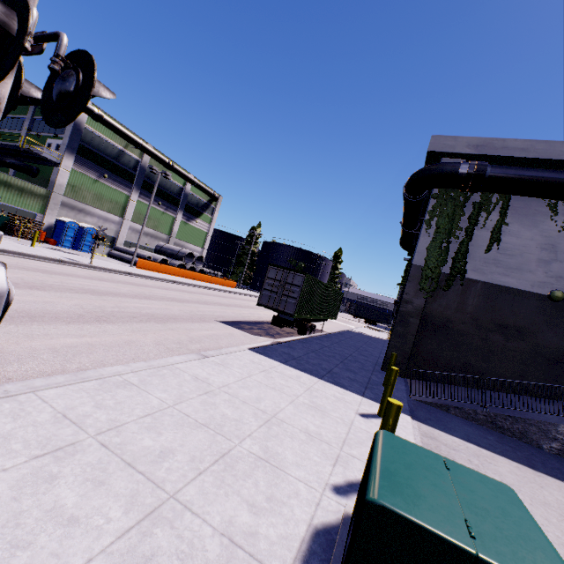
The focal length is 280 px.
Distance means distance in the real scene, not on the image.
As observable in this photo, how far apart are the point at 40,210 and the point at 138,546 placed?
35.0 m

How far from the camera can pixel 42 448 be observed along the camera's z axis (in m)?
2.88

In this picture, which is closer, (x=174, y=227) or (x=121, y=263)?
(x=121, y=263)

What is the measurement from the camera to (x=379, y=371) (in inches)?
477

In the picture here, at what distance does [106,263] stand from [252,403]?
23.4 metres

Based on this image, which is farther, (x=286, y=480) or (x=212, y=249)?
(x=212, y=249)

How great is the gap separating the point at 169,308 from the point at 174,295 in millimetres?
5288

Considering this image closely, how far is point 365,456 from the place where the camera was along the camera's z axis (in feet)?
15.2

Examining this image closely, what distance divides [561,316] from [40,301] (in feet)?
60.3

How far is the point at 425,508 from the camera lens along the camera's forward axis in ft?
6.44

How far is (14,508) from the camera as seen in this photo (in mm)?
2215

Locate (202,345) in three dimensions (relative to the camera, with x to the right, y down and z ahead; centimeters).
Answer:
(-257, 206, 909)

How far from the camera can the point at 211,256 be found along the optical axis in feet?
238

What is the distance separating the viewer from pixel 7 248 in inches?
611

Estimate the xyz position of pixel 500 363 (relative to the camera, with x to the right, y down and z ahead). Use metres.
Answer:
(8.81, 3.29, 11.39)

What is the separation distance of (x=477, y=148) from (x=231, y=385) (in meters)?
13.4

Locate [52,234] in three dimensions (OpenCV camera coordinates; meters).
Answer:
(-23.14, -4.75, 28.42)

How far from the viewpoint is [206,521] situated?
260 cm

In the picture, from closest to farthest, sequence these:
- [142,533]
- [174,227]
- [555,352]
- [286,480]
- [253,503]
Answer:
[142,533]
[253,503]
[286,480]
[555,352]
[174,227]

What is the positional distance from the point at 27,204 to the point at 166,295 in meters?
20.6

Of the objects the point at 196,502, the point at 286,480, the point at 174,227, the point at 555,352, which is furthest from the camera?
the point at 174,227

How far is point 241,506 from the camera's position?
2.89m

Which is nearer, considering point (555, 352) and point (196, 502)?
point (196, 502)
